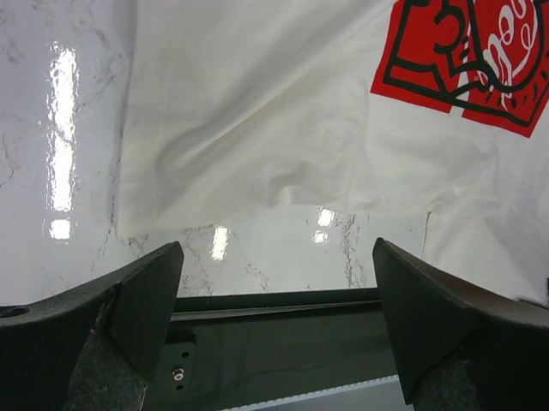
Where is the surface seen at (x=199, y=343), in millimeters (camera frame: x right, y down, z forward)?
(-77, 132, 323)

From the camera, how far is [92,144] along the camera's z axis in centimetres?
22.8

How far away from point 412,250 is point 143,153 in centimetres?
31.3

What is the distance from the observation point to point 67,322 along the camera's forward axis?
0.069m

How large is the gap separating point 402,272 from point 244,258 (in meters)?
0.212

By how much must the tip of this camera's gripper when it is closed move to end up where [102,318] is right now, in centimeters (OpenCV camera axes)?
(-4.2, 0.9, -6.7)

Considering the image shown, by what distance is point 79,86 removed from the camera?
213 mm

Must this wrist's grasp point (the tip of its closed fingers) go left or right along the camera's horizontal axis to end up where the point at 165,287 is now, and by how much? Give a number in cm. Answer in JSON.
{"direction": "left", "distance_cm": 4.2}

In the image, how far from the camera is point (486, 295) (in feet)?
0.279

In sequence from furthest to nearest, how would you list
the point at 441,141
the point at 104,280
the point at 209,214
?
the point at 441,141 → the point at 209,214 → the point at 104,280

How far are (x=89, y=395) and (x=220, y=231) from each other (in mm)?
214

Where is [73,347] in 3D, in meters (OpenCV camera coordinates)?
(-0.044, 0.030, 0.071)

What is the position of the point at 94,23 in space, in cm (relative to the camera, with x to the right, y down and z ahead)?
(-11.3, -11.3, 20.4)

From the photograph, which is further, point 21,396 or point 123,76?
point 123,76

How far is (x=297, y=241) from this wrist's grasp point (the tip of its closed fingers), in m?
0.179

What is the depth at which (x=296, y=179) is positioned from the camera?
0.300m

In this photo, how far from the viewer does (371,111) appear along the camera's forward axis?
0.304 meters

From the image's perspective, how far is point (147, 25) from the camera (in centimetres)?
21.5

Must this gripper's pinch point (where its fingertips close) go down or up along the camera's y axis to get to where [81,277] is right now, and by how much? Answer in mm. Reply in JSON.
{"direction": "down", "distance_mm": 37}

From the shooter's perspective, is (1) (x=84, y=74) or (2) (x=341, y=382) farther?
(2) (x=341, y=382)

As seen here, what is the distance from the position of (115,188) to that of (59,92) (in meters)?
0.071

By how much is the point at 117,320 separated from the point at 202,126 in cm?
18.6

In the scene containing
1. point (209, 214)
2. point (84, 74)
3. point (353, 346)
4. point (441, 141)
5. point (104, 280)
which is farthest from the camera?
point (353, 346)

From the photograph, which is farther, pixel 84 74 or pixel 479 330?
pixel 84 74

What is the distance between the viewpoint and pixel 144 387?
4.29 inches

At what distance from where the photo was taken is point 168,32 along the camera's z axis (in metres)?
0.221

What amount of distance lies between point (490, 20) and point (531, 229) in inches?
12.46
